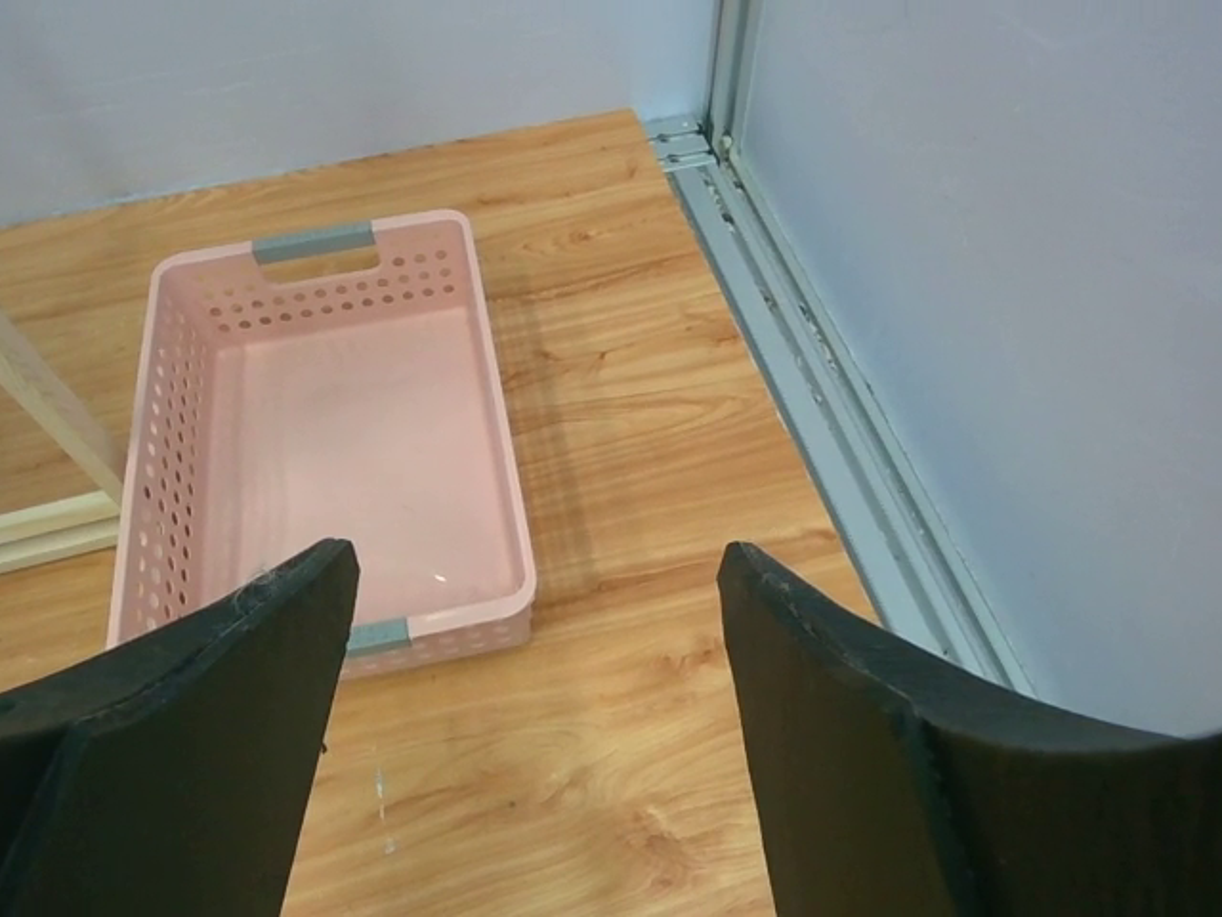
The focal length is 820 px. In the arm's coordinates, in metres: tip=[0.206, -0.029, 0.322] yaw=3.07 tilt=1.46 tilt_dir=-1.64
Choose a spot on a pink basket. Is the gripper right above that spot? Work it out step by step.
Pink basket: pixel (321, 421)
Spot straight below the gripper: (587, 846)
Offset right in the picture ~ -0.178 m
Offset up in the picture ~ 0.265 m
Picture right, in the arm's axes = (cos(yaw), sin(yaw)) = (cos(3.07), sin(3.07)) = (-0.997, 0.072)
Picture up, in the arm's axes = (-sin(yaw), cos(yaw)) = (-0.072, -0.997)
Move = offset right * picture right + offset up * picture up = -0.178 * (-0.997, 0.072) + 0.265 * (-0.072, -0.997) = (0.158, -0.277) m
New position = tip + move = (0.206, -0.029) + (0.158, -0.277) = (0.364, -0.306) m
Length of the move = sqrt(0.158**2 + (-0.277)**2) = 0.319 m
Lined up (within 0.02 m)? 0.319 >= 0.02, so no
